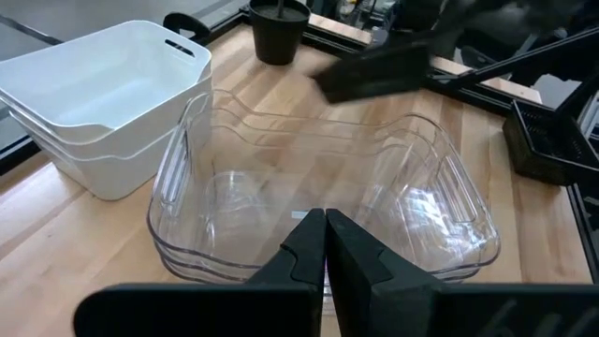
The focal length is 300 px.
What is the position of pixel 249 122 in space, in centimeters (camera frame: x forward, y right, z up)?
(50.3, -8.6, 8.1)

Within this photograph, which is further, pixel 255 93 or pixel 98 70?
pixel 255 93

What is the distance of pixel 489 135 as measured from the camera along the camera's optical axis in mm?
593

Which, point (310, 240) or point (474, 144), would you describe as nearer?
point (310, 240)

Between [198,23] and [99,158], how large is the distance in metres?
0.43

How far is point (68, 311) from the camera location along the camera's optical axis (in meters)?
0.28

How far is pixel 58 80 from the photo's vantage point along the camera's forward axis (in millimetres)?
359

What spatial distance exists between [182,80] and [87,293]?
11.77 inches

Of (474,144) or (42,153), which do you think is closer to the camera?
(42,153)

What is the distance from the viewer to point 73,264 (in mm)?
313

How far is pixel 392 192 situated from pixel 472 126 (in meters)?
0.28

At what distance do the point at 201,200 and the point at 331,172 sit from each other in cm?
19.1

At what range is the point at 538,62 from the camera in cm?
55.7

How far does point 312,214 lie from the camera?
0.10m

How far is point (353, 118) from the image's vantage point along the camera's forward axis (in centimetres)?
55.8

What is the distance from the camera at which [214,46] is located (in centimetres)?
64.8

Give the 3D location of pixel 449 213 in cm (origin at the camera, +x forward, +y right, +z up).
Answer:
(29.8, 14.7, -4.2)
